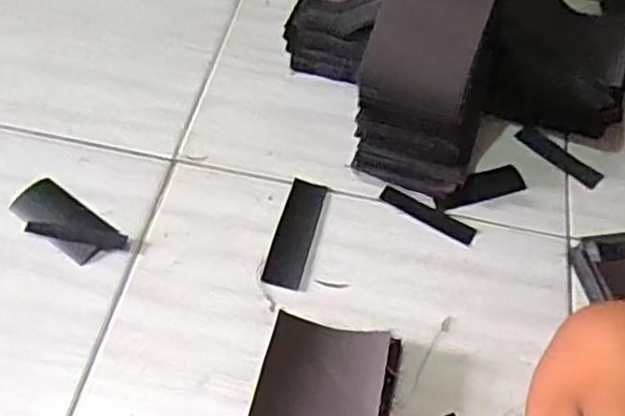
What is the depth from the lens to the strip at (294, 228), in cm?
65.9
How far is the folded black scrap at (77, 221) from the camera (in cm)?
64.0
